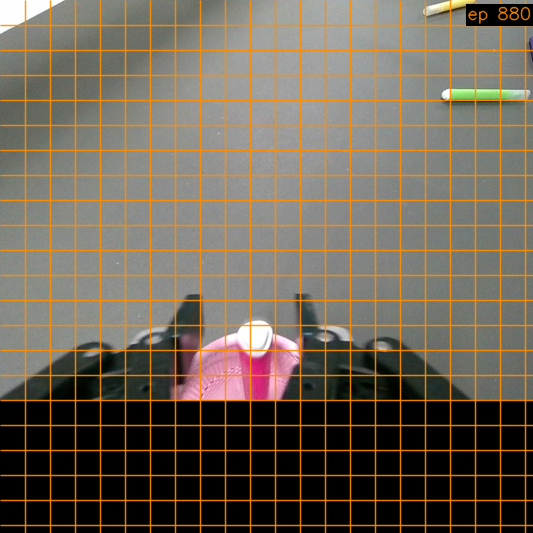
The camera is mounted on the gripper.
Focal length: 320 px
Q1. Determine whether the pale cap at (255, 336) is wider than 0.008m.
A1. yep

